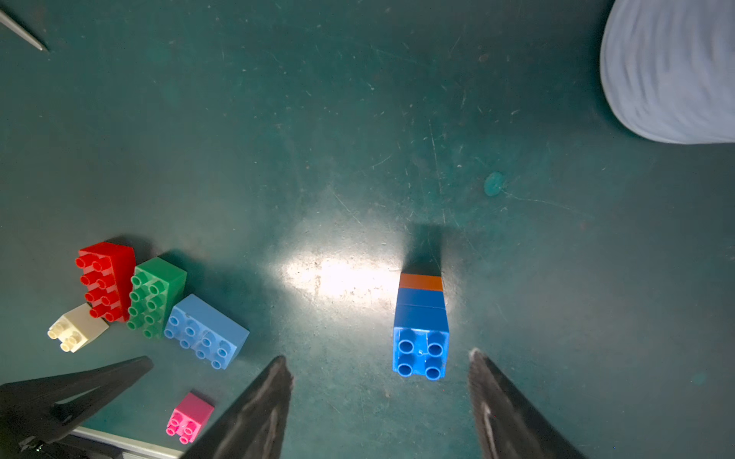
From the camera's perspective, is 'to the left of the orange brick at (412,281)' a wrong description of where the light blue brick at (205,332) is?
no
I want a half-size crop that includes the light blue brick at (205,332). Which half do I discard, left or right?
right
